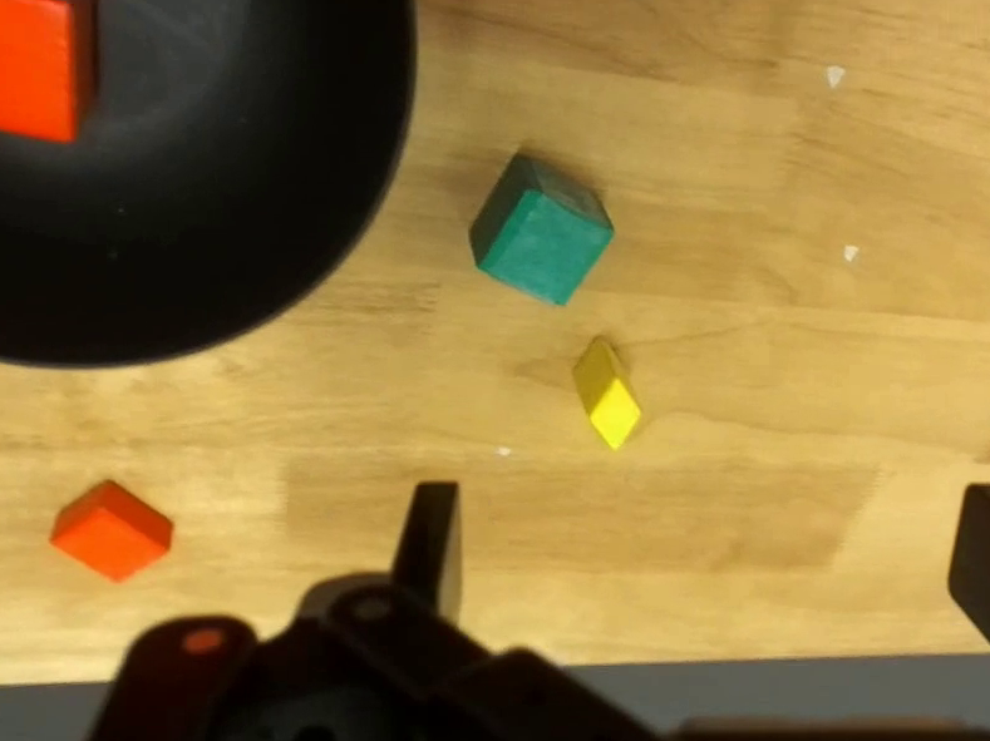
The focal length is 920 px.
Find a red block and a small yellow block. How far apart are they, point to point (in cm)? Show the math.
Red block: at (111, 532), depth: about 34.4 cm
Small yellow block: at (609, 390), depth: about 33.2 cm
Offset in the image plane: about 19.3 cm
Depth offset = 34.4 - 33.2 = 1.2 cm
Distance = sqrt(offset in the image plane^2 + depth offset^2) = sqrt(19.3^2 + 1.2^2) = 19.3 cm
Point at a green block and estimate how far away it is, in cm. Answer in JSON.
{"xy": [550, 241], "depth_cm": 29.1}
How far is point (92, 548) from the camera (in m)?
0.348
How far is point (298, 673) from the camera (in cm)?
11.0
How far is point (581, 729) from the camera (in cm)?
8.6
